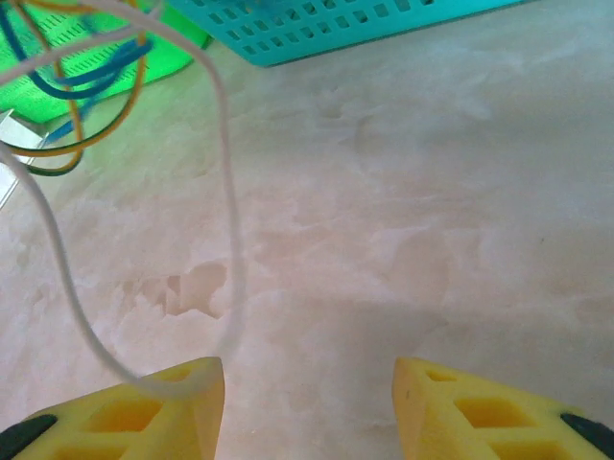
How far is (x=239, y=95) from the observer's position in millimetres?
246

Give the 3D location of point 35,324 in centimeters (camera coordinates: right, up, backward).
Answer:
(-17.4, -5.8, -23.8)

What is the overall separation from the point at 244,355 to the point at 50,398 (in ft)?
0.41

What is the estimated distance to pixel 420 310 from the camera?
4.74 inches

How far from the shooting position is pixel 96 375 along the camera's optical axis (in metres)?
0.18

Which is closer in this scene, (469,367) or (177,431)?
(177,431)

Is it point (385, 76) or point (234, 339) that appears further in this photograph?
point (385, 76)

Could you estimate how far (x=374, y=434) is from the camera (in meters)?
0.11

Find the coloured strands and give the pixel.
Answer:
[69,94]

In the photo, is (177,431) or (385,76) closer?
(177,431)

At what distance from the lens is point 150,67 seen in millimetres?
307

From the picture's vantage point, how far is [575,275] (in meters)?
0.10

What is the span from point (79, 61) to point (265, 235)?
257 mm

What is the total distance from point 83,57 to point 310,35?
0.680 ft

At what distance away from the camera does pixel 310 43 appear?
0.21 metres

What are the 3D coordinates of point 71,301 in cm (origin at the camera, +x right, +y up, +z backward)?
(-14.3, -4.1, -22.7)

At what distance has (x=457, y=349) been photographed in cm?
10.9

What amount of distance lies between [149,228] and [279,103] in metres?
0.11
